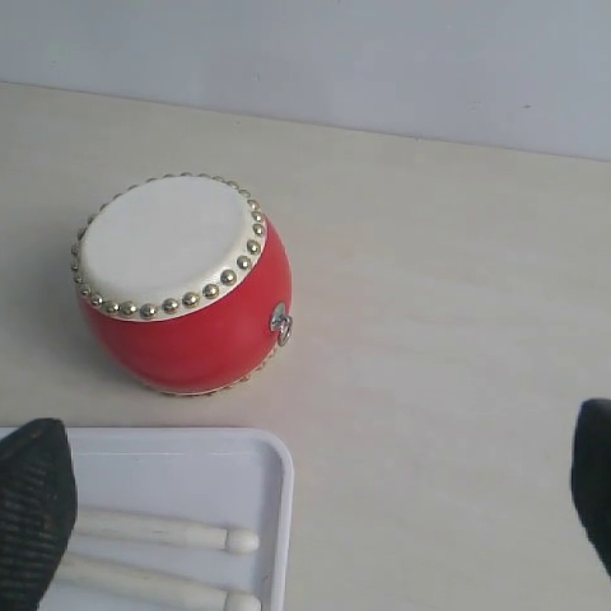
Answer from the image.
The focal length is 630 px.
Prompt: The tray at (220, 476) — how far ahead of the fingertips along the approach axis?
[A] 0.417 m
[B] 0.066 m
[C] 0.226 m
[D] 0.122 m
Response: C

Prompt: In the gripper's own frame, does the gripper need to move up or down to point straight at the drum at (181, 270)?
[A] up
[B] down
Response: B

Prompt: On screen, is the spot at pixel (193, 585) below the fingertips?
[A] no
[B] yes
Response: B

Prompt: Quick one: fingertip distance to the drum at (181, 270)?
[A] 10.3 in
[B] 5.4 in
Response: A

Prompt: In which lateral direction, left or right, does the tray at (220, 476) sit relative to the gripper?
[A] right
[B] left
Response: B

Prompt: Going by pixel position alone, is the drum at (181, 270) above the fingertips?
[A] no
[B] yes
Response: B

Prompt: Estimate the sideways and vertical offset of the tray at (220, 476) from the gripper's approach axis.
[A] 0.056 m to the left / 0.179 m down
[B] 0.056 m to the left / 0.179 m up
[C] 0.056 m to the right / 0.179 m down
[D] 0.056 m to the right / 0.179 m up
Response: A

